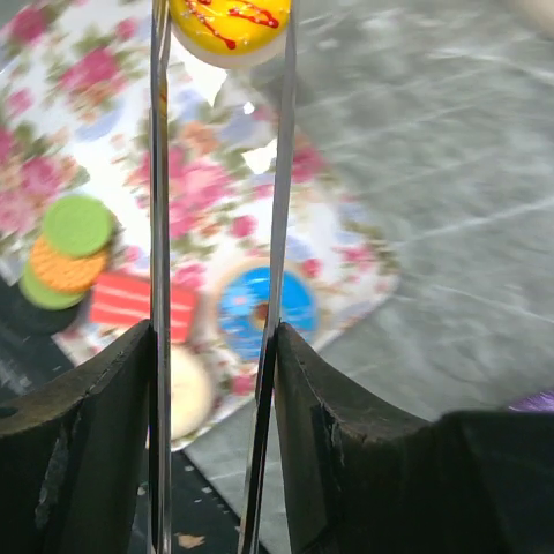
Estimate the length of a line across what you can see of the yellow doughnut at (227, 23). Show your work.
True size ~ 4.6 cm
Opposite edges: (174, 34), (284, 34)
Apparent size = 284 - 174 = 110 px
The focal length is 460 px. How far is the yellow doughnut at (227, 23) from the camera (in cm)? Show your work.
Distance = focal length * true size / apparent size = 460 * 4.6 / 110 = 19.2 cm
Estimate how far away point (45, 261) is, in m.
0.29
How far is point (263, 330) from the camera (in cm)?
28.8
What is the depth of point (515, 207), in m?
0.29
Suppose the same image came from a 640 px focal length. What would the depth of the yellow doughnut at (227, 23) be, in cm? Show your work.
Distance = focal length * true size / apparent size = 640 * 4.6 / 110 = 26.8 cm
